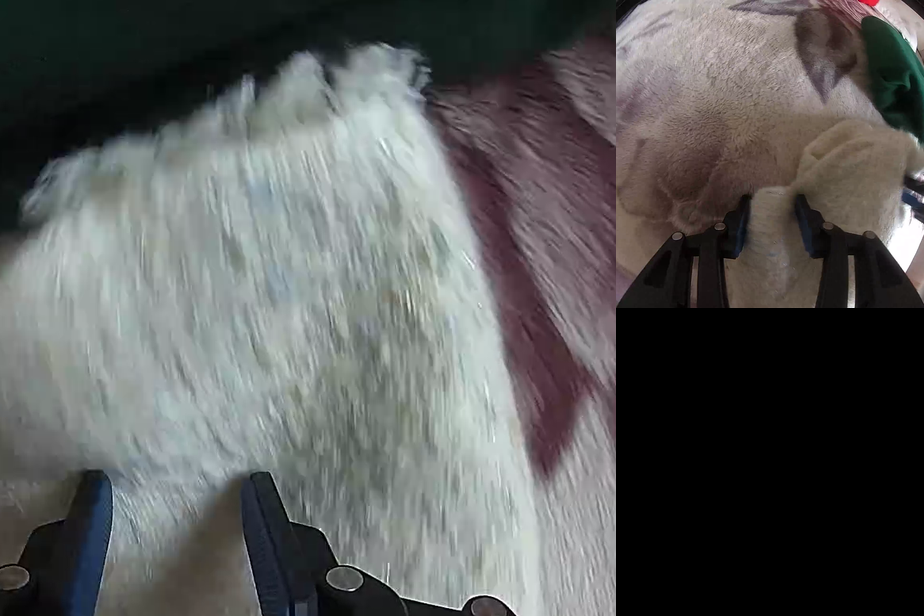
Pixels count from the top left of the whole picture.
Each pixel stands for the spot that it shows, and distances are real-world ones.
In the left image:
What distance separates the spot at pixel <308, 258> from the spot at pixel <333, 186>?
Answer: Roughly 21 millimeters.
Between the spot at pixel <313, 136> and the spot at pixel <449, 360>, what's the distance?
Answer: My estimate is 70 millimeters.
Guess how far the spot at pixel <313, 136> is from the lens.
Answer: I'd estimate 128 millimeters.
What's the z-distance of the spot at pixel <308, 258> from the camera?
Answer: 126 millimeters from the camera.
